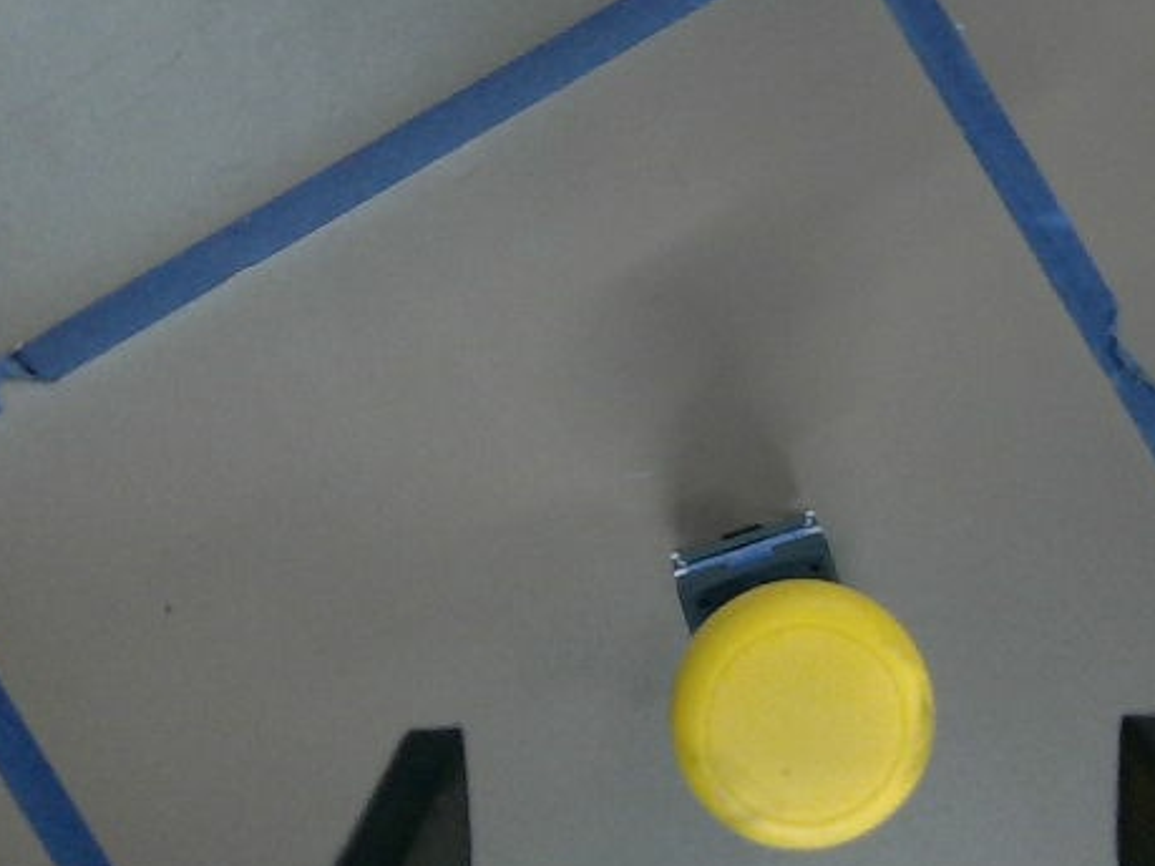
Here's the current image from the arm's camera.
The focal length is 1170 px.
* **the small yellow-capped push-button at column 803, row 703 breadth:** 39 millimetres.
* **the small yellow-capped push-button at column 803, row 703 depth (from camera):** 173 millimetres.
